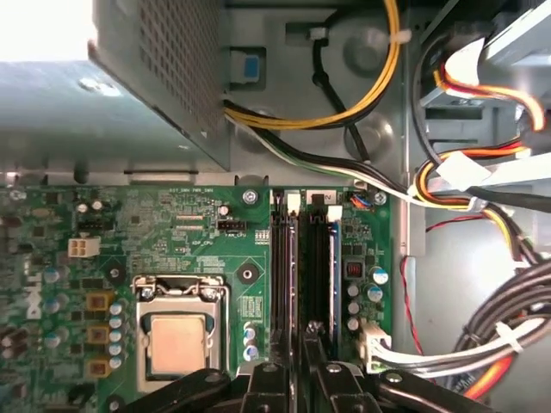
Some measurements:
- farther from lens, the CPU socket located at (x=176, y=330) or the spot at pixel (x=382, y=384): CPU socket located at (x=176, y=330)
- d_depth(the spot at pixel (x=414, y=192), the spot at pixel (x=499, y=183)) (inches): 2.3
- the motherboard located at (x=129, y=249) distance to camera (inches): 7.5
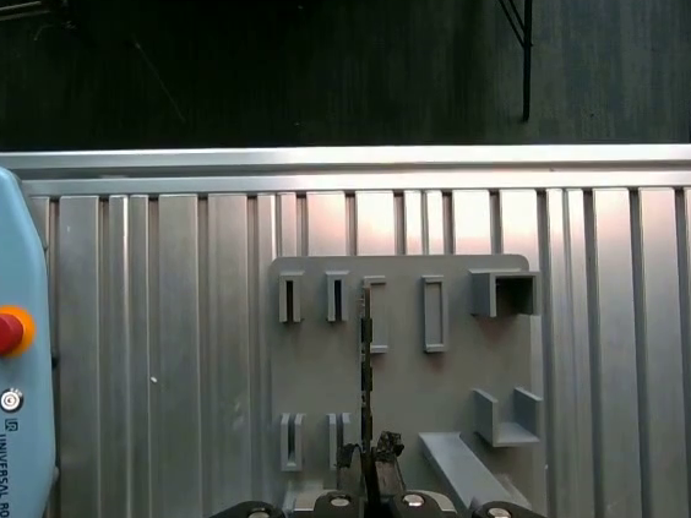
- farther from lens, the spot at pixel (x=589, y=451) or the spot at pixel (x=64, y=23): spot at pixel (x=64, y=23)
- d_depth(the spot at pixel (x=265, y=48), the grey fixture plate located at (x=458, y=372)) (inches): 33.0
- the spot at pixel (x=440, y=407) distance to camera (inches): 15.1
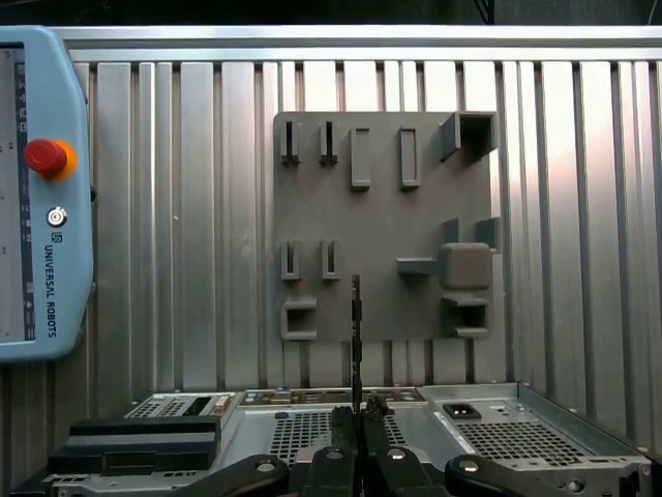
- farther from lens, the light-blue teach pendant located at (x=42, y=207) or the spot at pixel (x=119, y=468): light-blue teach pendant located at (x=42, y=207)
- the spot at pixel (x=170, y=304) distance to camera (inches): 15.1
